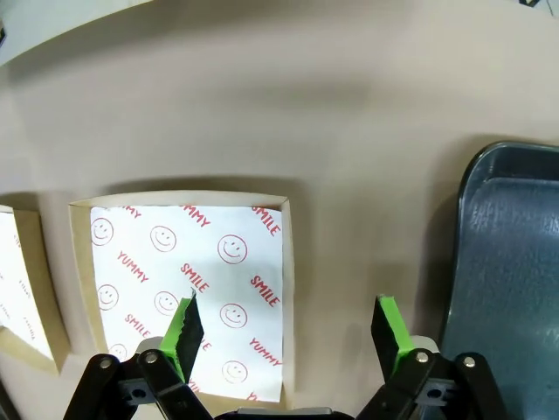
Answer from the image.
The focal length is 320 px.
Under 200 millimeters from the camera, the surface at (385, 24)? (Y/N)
Y.
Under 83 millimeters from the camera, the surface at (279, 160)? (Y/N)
N.
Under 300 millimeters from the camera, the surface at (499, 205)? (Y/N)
Y.
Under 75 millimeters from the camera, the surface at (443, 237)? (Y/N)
N.
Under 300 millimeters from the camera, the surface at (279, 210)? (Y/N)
Y.
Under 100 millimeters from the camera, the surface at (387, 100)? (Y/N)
N.
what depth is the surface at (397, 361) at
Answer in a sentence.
The surface at (397, 361) has a depth from the camera of 94 millimeters.
